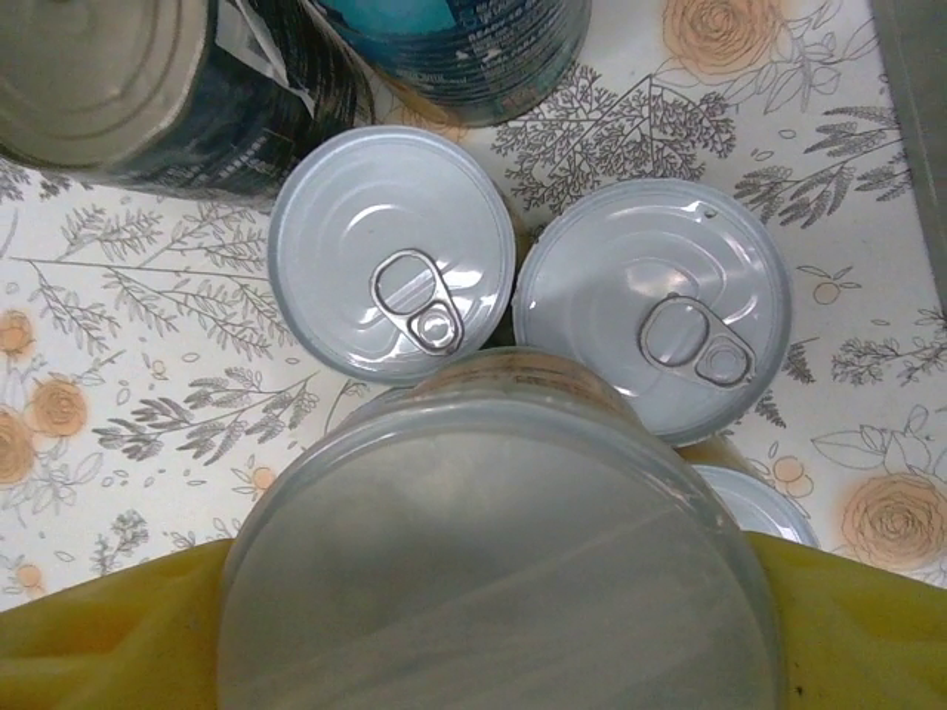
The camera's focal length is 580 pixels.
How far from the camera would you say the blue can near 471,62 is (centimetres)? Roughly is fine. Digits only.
15
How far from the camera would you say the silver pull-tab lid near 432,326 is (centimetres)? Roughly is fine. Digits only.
17
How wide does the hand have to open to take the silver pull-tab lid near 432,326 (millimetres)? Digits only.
19
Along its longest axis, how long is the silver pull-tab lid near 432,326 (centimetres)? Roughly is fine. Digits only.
3
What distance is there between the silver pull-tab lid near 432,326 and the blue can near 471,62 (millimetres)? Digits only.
72
